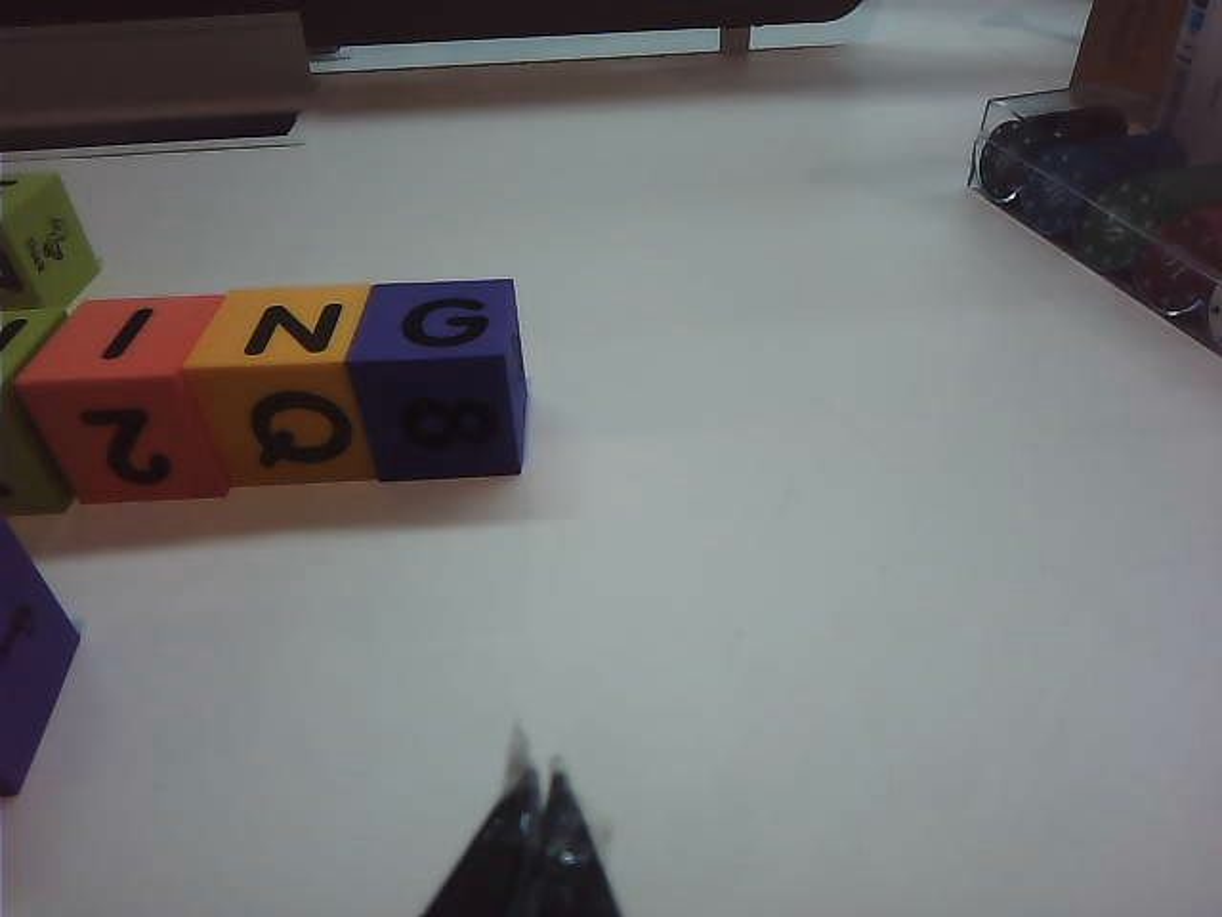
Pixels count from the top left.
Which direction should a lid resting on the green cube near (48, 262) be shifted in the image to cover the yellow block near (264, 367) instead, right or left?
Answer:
right
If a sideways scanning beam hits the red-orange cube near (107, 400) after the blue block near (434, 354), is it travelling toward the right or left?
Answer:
left
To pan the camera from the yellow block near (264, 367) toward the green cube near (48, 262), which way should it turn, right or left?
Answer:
left
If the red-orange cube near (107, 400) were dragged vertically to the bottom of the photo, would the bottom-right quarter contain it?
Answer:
no
